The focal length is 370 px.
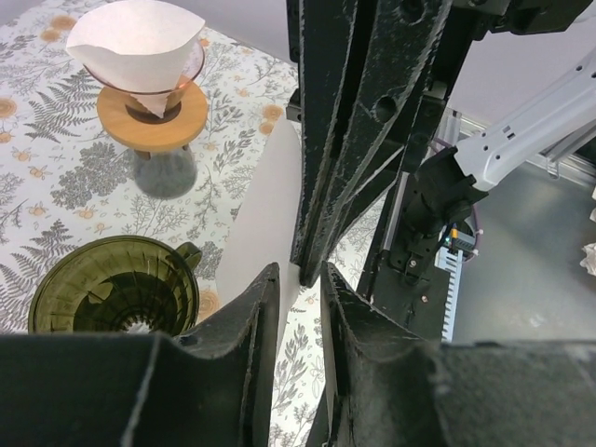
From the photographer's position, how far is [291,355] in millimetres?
458

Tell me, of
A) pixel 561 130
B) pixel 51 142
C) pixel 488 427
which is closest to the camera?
pixel 488 427

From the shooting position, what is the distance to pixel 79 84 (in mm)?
584

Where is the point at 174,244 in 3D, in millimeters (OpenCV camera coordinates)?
(-174, 27, 492)

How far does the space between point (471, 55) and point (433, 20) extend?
663 mm

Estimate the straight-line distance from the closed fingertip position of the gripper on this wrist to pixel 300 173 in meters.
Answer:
0.041

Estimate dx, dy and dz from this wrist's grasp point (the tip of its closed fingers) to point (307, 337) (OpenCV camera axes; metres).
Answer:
(0.007, 0.127, 0.323)

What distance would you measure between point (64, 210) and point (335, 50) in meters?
0.483

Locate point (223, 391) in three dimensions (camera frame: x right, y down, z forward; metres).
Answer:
(-0.011, 0.024, 0.052)

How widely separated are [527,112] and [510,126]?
22mm

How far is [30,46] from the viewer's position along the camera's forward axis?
59.8 cm

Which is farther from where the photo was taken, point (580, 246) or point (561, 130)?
point (580, 246)

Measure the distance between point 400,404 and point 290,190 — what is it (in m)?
0.124

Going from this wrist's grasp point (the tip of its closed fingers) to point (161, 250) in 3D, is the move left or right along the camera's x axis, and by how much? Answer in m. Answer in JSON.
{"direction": "left", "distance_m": 0.105}

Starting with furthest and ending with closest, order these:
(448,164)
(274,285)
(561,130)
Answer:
(448,164), (561,130), (274,285)

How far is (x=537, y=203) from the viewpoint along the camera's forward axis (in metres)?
0.682

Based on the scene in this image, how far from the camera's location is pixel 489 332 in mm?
529

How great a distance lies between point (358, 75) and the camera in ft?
0.436

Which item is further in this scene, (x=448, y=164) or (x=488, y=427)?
(x=448, y=164)

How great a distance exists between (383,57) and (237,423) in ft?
0.383

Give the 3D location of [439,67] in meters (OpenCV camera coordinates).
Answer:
(0.059, -0.068, 0.157)

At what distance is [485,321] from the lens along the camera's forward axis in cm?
53.7

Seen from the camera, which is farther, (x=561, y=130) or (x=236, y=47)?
(x=236, y=47)

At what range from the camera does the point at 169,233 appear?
498 mm

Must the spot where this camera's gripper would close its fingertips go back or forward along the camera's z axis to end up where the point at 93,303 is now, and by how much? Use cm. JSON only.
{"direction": "forward", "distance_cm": 13.0}

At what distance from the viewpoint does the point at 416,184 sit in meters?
0.612

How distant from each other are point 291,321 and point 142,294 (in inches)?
8.79
